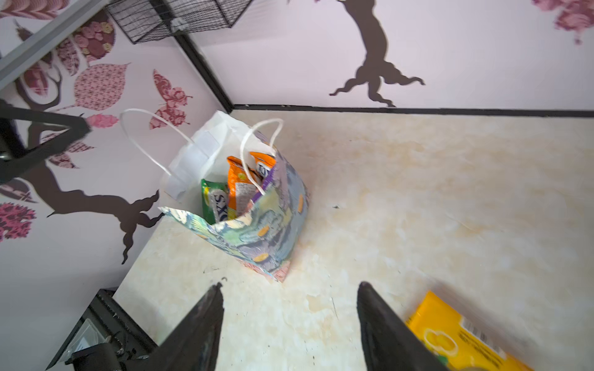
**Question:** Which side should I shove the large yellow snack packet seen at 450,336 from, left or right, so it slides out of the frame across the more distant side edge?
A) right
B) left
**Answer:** A)

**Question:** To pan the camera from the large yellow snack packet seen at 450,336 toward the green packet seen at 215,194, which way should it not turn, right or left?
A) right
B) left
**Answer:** A)

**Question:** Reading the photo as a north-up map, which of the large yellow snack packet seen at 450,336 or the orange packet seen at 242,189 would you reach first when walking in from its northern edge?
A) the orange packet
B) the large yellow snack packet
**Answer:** A)

